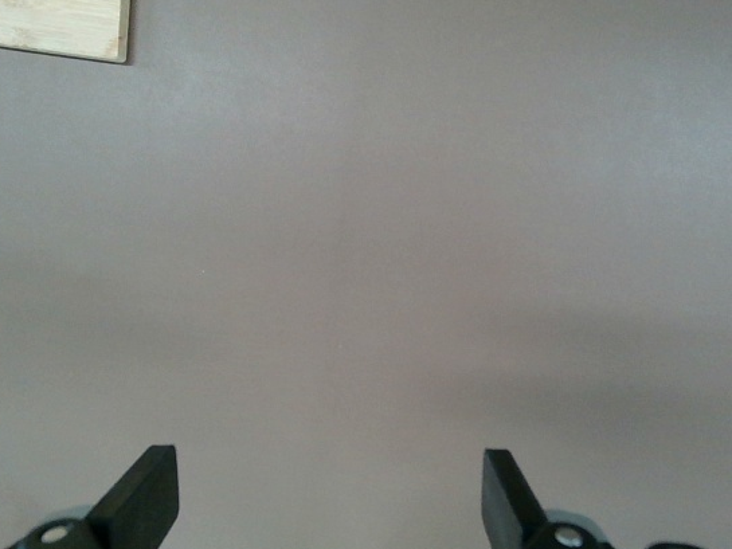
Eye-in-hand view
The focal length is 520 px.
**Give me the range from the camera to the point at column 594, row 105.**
0.501m.

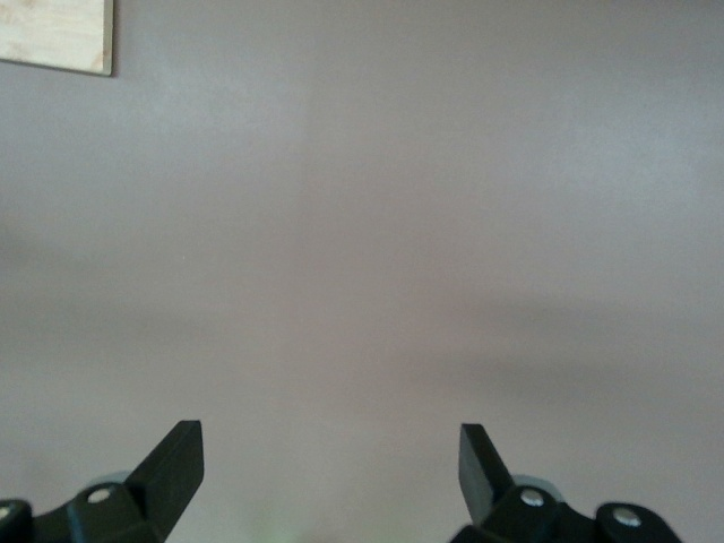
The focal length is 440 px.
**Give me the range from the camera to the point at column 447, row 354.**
0.566m.

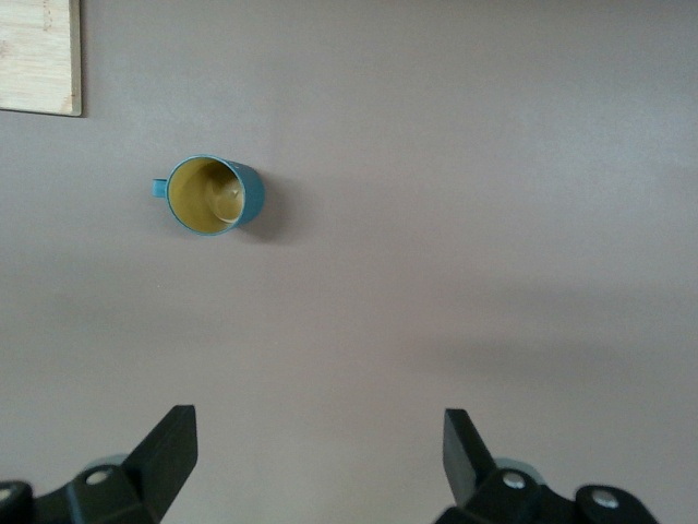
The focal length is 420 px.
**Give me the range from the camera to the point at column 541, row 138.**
0.490m.

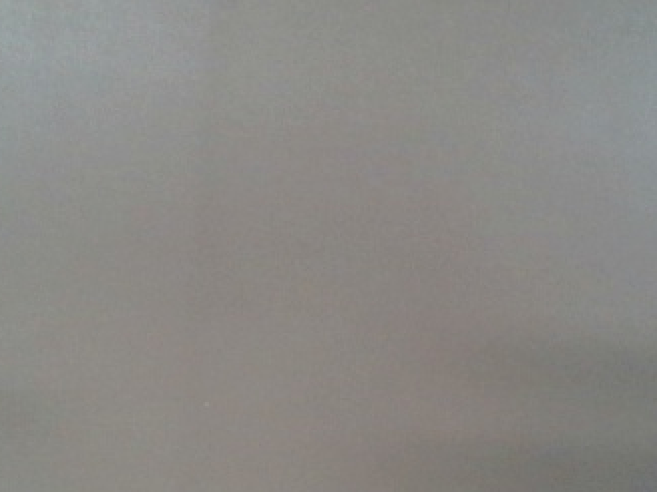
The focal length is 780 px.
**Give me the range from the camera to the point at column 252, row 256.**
0.536m.

